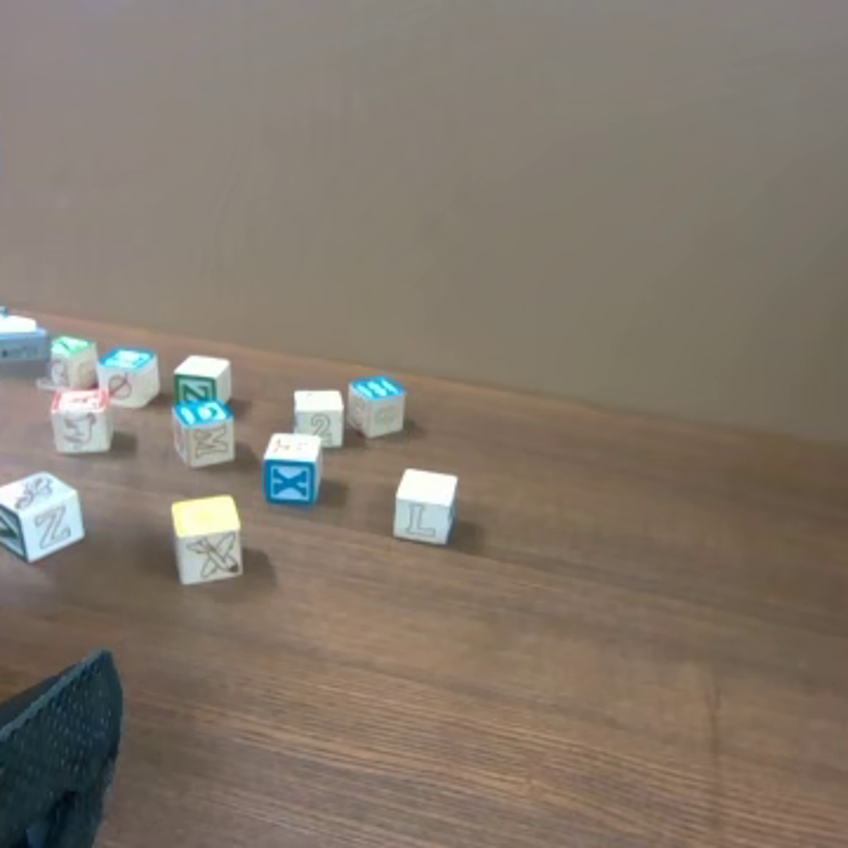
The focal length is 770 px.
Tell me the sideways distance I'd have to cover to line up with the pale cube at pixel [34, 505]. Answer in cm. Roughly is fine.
22 cm to the left

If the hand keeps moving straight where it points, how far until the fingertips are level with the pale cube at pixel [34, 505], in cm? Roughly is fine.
roughly 25 cm

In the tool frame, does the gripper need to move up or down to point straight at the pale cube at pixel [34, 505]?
down

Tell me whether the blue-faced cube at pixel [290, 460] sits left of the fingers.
yes

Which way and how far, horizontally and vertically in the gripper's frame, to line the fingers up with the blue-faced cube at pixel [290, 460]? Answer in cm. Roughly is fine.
12 cm to the left and 13 cm down

